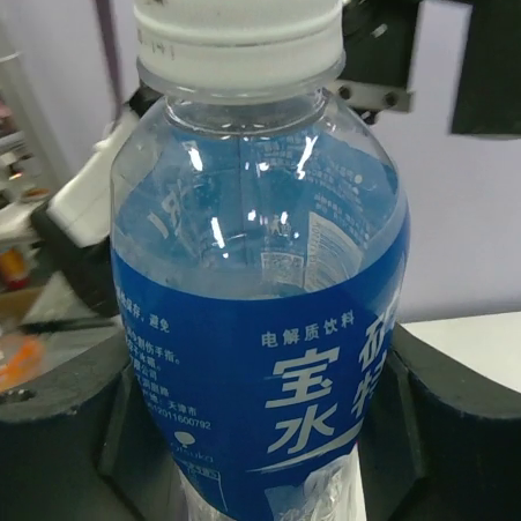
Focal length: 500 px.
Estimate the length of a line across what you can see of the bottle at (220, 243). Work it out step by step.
Physical size ≈ 5.1 cm
Endpoints: (112, 243), (408, 243)
Apparent size = 408 − 112 = 296 px
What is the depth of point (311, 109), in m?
0.08
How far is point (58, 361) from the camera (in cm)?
93.8
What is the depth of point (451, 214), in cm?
74.4
